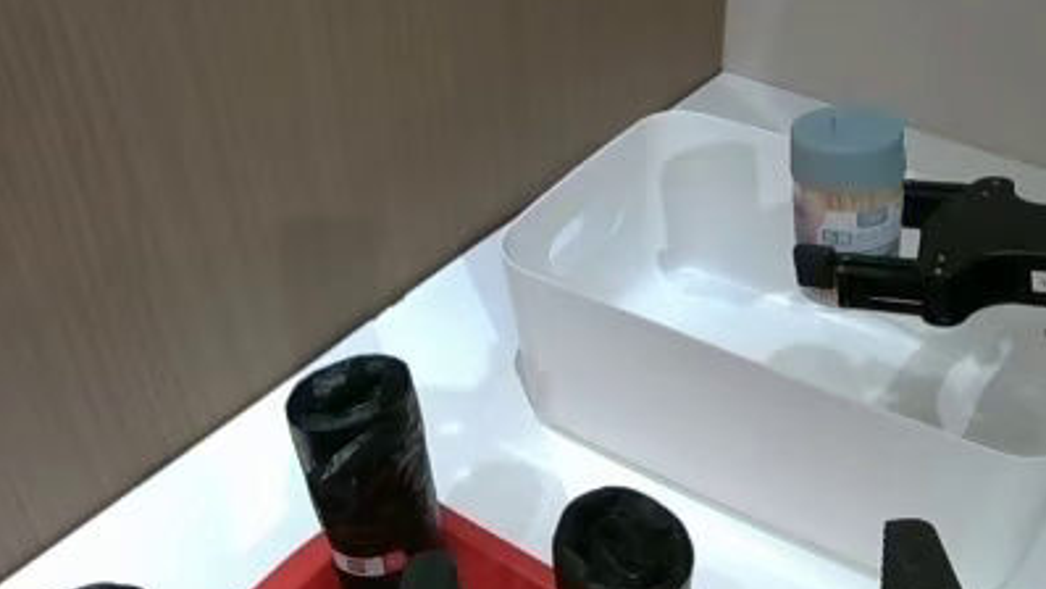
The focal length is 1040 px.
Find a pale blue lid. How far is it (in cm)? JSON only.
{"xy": [844, 145], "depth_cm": 44.1}
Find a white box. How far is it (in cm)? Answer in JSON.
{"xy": [674, 343], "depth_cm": 49.4}
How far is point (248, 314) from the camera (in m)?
0.584
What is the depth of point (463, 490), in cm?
56.5
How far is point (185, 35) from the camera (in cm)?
48.9
